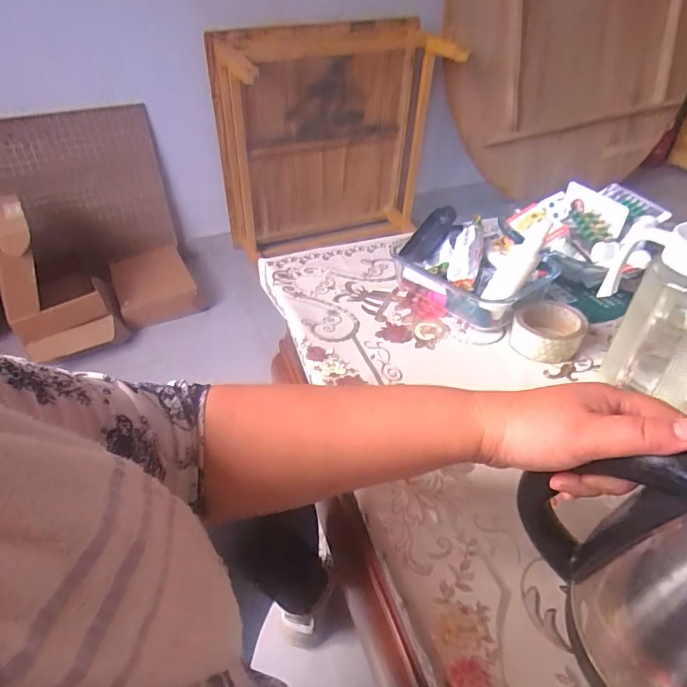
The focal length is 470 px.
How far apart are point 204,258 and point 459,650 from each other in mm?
1715

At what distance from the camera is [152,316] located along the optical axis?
1.50 metres

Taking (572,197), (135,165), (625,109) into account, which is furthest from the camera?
(625,109)

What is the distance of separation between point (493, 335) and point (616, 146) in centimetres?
196.7

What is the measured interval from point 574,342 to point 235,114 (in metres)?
1.42

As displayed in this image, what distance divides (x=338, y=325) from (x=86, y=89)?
1316 millimetres

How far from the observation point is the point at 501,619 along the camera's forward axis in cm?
36.6

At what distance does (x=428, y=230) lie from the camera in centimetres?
74.5

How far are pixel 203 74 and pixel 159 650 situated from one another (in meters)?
1.64

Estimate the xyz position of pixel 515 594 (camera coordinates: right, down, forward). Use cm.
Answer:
(13.9, 20.5, 38.2)

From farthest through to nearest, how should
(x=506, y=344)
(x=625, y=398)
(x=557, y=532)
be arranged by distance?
(x=506, y=344) > (x=557, y=532) > (x=625, y=398)

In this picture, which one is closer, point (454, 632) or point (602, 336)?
point (454, 632)

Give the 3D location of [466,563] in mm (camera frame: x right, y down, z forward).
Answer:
(104, 188, 400)

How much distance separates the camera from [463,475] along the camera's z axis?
476 millimetres

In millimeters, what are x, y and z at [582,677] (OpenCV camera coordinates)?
(171, 240, 338)

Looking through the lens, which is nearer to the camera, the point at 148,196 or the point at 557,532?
the point at 557,532

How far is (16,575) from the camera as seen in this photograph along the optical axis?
173 millimetres

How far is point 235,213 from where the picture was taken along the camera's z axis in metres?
1.86

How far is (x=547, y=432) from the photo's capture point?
292 mm

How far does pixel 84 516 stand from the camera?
0.20m

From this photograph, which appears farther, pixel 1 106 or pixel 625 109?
pixel 625 109

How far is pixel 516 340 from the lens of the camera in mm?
621

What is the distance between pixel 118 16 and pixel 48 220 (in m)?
0.68
